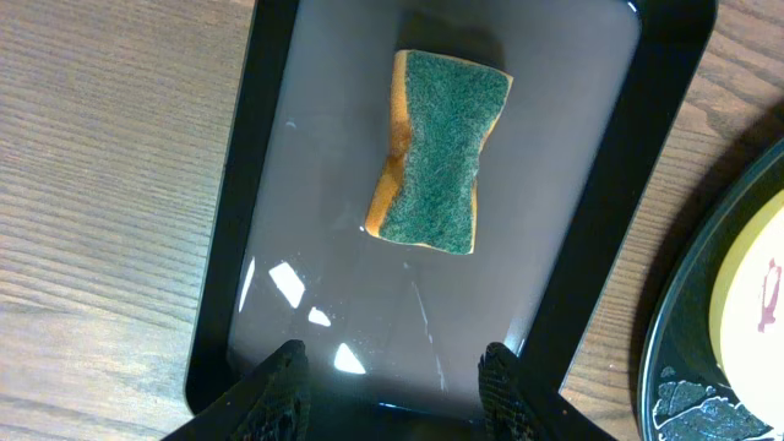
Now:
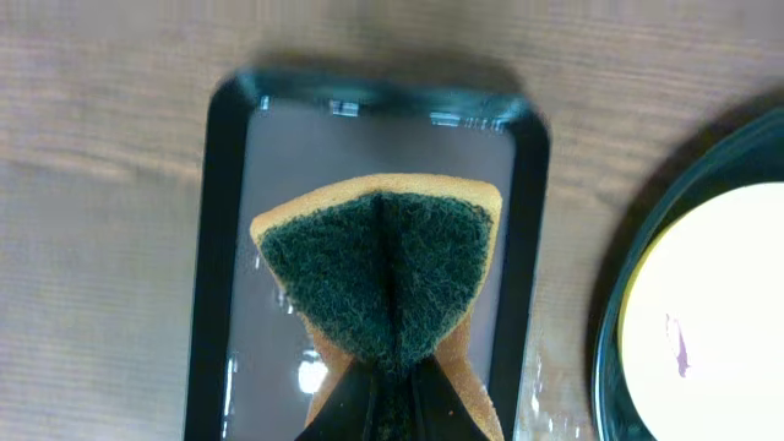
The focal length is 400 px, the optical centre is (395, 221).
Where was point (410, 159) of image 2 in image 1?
[513, 29]
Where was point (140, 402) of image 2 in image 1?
[138, 272]
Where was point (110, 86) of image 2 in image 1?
out of view
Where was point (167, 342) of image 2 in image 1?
[177, 207]
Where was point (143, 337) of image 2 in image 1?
[148, 196]
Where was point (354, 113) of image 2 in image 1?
out of view
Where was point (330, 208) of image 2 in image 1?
moved
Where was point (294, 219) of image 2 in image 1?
moved
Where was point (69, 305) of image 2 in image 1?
[51, 141]
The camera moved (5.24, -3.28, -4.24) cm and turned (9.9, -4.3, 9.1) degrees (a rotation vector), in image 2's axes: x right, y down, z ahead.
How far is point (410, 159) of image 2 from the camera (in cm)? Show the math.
Same point in image 1: (513, 29)
Lens distortion: small
Without the rotation = (513, 29) rotated by (-9.9, 4.3, -9.1) degrees = (512, 88)
Disparity in x = 512 - 410 = 102 px
Pixels from centre = 512 - 395 = 117 px
Depth = (focal length × move right - pixels from centre × move ahead) / disparity = (400 × 5.24 - 117 × (-4.24)) / 102 = (2096 - (-496.08)) / 102 = 2592.08 / 102 = 25.4 cm
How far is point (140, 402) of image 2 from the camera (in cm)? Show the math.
Same point in image 1: (138, 272)
Lens distortion: small
Without the rotation = (138, 272) rotated by (-9.9, 4.3, -9.1) degrees = (185, 379)
Disparity in x = 185 - 140 = 45 px
Pixels from centre = 185 - 395 = -210 px
Depth = (focal length × move right - pixels from centre × move ahead) / disparity = (400 × 5.24 - (-210) × (-4.24)) / 45 = (2096 - 890.4) / 45 = 1205.6 / 45 = 26.8 cm
